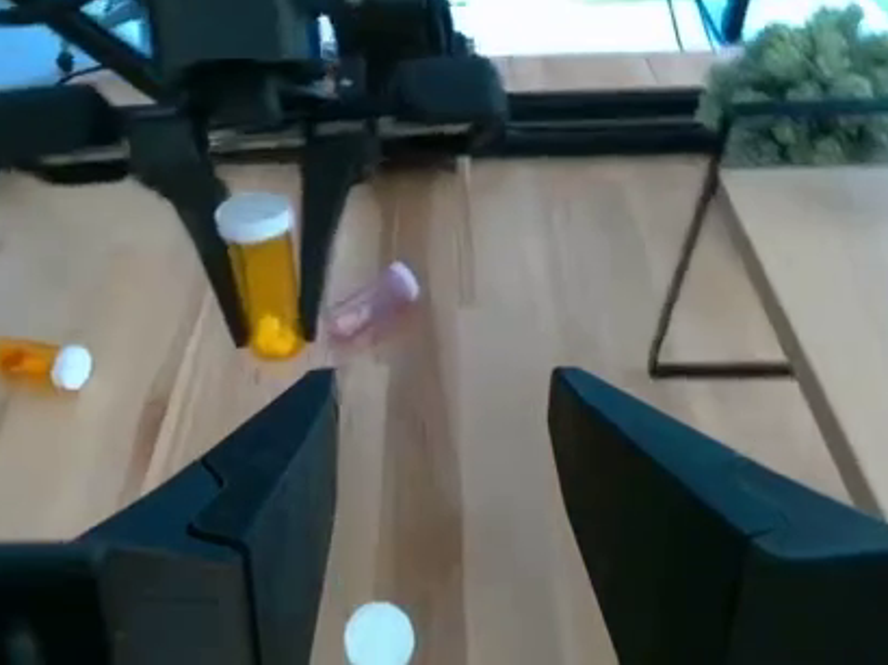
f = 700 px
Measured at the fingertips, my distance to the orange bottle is 14.8 cm.
